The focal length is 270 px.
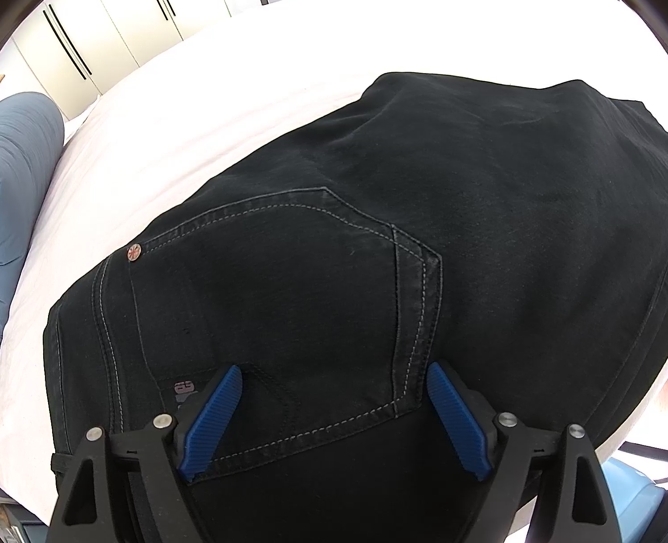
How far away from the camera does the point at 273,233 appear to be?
0.526 feet

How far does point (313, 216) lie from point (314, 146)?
0.234ft

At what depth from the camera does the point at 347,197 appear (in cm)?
17.2

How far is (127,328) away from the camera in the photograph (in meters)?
0.155

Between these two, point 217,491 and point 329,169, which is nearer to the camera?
point 217,491

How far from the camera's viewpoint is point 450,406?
0.324ft

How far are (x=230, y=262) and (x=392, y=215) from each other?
0.337 ft

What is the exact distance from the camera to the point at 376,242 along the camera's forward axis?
0.157 metres

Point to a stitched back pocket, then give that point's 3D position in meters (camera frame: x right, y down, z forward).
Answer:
[287, 303], at (-0.026, 0.017, 0.151)

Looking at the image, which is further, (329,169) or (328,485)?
(329,169)

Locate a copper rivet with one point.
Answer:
(134, 252)

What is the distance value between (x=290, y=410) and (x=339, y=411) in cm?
2.7

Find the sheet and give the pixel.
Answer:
(197, 115)

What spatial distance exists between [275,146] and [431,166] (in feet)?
0.401

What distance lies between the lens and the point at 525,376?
0.389 ft

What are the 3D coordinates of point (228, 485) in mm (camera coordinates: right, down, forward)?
(-64, 129, 121)

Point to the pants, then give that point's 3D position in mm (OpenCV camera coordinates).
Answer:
(421, 258), at (49, -8, 150)

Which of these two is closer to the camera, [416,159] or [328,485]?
[328,485]

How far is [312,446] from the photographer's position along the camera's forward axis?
12.6 centimetres

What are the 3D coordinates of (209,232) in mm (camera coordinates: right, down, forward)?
(-80, -26, 165)

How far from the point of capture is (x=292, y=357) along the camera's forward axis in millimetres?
144
